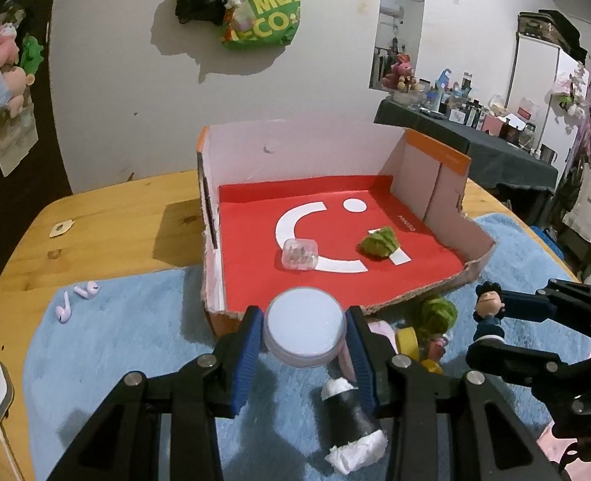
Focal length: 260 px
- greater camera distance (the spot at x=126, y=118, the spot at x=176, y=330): The spot at x=126, y=118
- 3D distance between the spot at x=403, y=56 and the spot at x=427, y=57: 178 mm
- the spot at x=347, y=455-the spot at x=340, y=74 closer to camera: The spot at x=347, y=455
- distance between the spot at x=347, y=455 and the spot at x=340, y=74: 1436 mm
